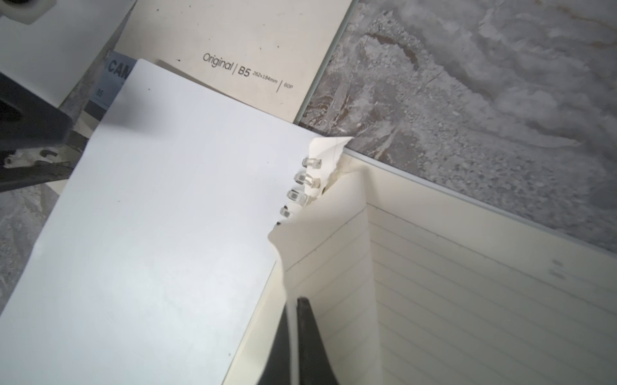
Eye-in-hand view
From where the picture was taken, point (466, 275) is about 10.3 cm away.
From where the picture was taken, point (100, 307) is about 14.4 cm away.
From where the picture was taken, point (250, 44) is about 15.6 cm away.
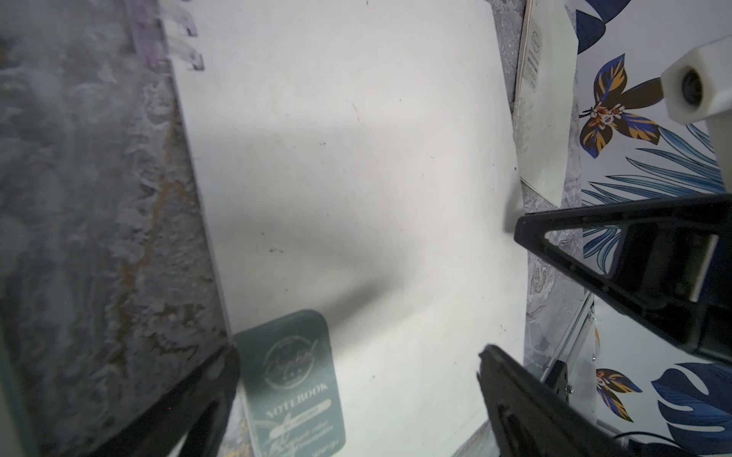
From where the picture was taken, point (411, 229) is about 14.2 cm away.
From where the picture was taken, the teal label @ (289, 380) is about 10.9 cm away.
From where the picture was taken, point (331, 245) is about 11.6 cm away.
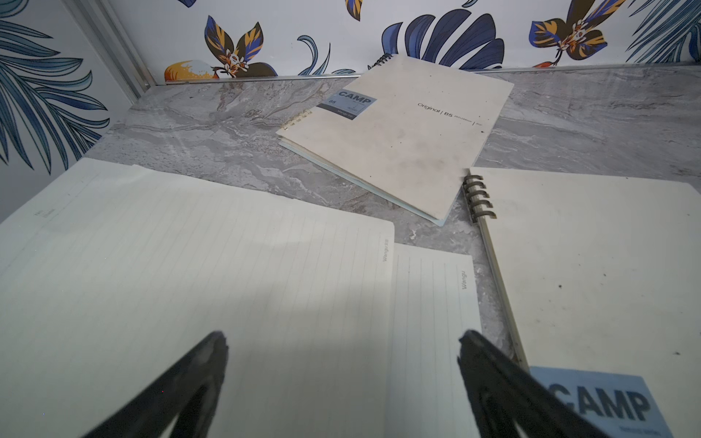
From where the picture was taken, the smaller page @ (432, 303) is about 15.7 cm away.
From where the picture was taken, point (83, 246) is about 18.6 cm away.
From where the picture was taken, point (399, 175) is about 23.2 cm away.
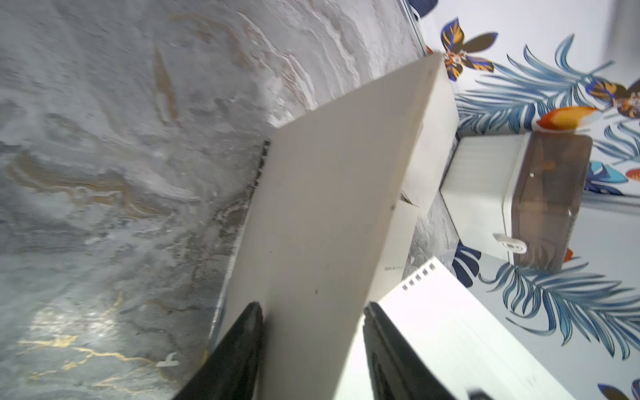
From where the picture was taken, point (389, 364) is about 7.0 cm away.
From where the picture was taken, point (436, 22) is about 39.6 cm away.
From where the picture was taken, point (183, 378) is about 20.9 cm away.
